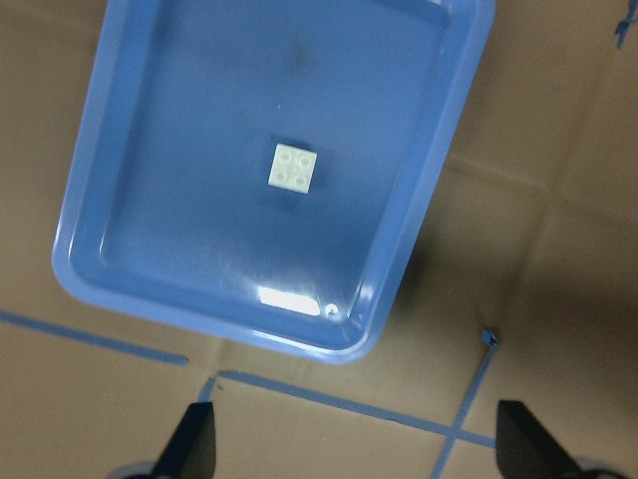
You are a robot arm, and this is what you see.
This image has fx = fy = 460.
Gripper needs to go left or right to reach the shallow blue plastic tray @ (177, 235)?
left

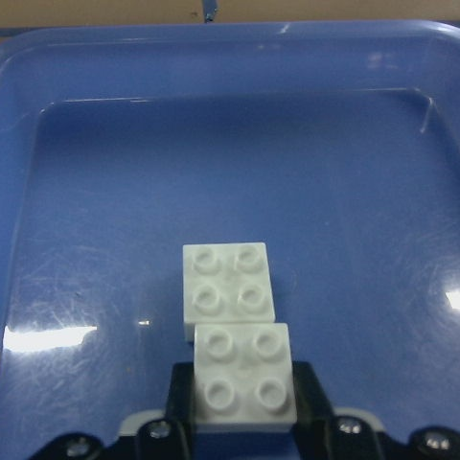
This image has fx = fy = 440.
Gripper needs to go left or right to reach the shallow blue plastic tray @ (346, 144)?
right

